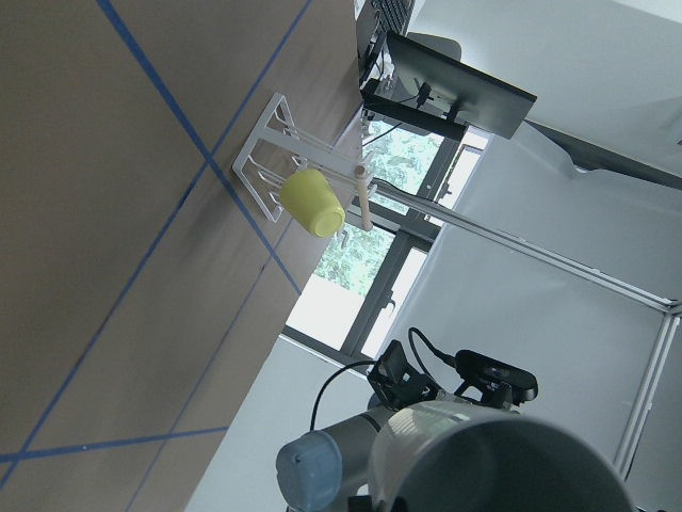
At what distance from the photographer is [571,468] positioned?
20.4 centimetres

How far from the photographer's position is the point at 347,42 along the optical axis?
0.891 metres

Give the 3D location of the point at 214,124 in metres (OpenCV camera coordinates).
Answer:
(-0.154, -0.163, 0.602)

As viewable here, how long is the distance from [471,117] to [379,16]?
33.5 cm

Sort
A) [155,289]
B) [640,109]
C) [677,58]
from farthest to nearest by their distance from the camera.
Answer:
[640,109] > [677,58] > [155,289]

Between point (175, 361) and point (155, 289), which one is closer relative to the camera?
point (155, 289)

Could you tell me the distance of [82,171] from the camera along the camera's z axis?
438mm

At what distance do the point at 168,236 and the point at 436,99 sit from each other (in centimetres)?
86.6

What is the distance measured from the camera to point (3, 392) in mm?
462

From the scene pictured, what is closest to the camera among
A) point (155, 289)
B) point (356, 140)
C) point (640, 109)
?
point (155, 289)

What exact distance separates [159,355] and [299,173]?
34.0 cm

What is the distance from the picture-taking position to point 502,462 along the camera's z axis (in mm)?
232

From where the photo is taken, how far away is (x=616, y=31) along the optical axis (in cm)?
210.0

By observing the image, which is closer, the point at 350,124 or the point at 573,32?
the point at 350,124

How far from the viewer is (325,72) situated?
852 millimetres

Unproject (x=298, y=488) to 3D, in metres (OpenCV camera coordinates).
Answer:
(-0.046, 0.249, 0.539)

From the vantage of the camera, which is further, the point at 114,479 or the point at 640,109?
the point at 640,109

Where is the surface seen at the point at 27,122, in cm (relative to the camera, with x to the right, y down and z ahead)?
(-23.2, -10.1, 36.5)

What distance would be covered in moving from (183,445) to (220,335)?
258 mm

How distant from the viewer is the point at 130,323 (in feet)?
2.030

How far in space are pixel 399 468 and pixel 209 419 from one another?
39.45 inches

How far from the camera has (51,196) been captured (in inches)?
16.42

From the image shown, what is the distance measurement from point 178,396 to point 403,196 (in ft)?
2.719
